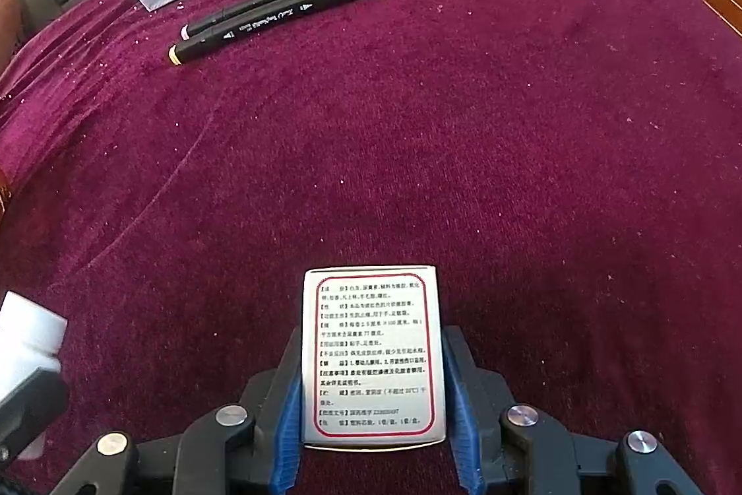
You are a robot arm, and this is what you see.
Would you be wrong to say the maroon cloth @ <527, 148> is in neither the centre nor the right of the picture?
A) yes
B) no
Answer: A) yes
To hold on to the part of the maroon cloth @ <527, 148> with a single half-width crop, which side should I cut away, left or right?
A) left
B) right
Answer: A) left
